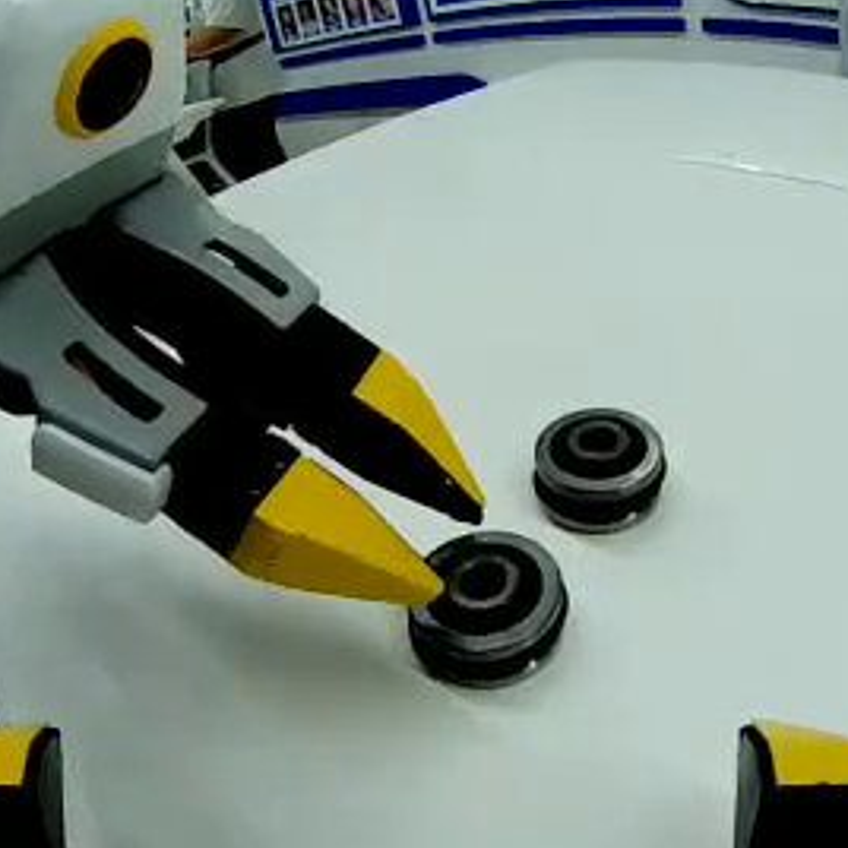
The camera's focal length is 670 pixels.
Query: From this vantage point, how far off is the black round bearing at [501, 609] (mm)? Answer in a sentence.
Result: The distance between the lens and the black round bearing at [501, 609] is 164 mm.
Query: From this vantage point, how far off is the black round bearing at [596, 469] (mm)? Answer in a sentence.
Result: From where the picture was taken, the black round bearing at [596, 469] is about 201 mm away.
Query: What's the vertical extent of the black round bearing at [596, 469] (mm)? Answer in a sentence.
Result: In this pose, the height of the black round bearing at [596, 469] is 21 mm.
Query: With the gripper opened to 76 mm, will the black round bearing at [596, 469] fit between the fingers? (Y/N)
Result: Y.
